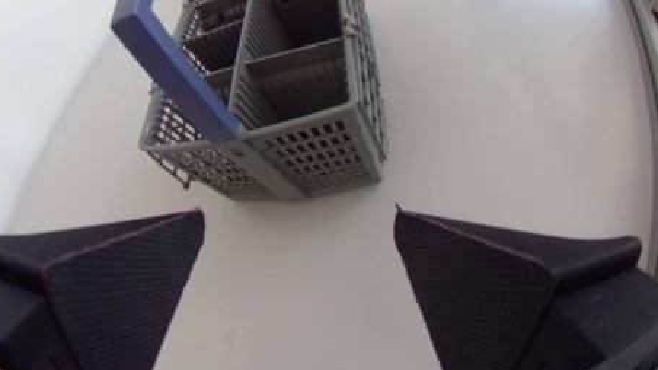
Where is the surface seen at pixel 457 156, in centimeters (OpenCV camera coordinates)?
(10.5, -2.0, 25.3)

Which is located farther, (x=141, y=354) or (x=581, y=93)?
(x=581, y=93)

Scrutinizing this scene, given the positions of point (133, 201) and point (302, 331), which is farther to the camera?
point (133, 201)

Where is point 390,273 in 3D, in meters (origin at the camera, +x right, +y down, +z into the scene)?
(0.047, 0.067, 0.239)

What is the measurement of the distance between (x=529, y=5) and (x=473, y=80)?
5.28 inches

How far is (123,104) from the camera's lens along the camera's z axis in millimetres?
422

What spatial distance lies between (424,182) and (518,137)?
3.56 inches

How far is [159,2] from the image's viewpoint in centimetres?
52.1

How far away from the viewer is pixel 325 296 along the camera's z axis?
24.7cm

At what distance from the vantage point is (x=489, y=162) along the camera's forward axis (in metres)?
0.24

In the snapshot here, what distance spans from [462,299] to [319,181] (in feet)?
0.58

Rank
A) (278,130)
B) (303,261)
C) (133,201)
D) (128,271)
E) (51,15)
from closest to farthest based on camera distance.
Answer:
(128,271)
(278,130)
(303,261)
(133,201)
(51,15)

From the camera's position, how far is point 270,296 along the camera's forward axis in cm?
25.8

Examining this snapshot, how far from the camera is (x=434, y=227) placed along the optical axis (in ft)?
0.30

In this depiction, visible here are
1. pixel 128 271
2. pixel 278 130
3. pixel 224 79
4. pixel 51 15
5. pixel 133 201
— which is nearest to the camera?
pixel 128 271

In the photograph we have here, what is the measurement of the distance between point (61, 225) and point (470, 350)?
1.722 ft

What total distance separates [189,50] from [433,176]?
0.23 meters

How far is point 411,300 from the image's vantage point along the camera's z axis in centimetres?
22.7

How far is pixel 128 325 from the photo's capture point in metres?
0.07

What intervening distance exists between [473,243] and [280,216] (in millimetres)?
222

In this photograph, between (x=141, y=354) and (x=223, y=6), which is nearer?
(x=141, y=354)

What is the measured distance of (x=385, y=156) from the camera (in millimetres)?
260

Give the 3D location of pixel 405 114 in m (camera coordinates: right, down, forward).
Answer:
(0.068, -0.060, 0.280)
